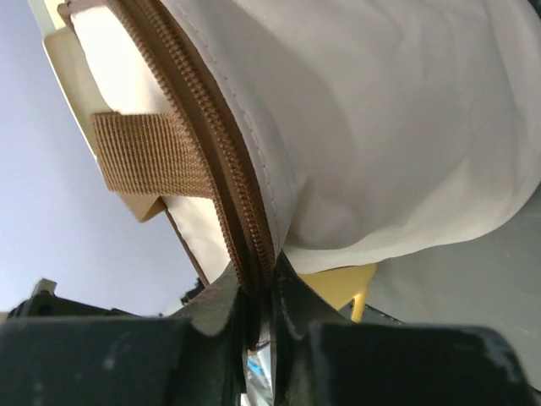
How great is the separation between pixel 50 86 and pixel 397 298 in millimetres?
794

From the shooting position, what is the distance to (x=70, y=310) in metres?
0.183

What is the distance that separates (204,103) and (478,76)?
12.2 cm

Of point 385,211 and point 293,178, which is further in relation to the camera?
point 385,211

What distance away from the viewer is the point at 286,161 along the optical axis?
4.00 inches

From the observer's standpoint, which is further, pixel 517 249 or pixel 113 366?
pixel 517 249

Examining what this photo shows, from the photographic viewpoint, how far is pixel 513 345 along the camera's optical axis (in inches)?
8.43

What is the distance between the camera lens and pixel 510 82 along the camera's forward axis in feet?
0.478

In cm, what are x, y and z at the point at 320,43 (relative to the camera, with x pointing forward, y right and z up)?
(10.8, 1.7, 5.3)

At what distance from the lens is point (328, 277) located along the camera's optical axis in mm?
280

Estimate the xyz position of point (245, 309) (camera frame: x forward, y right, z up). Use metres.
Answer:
(0.080, -0.006, -0.025)

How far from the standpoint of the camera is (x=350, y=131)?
0.118m

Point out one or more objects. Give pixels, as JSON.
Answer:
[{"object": "brown strap", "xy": [144, 152]}]

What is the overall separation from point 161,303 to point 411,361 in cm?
90.7

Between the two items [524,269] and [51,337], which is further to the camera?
[524,269]

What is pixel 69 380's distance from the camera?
30 millimetres

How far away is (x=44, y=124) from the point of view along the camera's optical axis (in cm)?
70.9
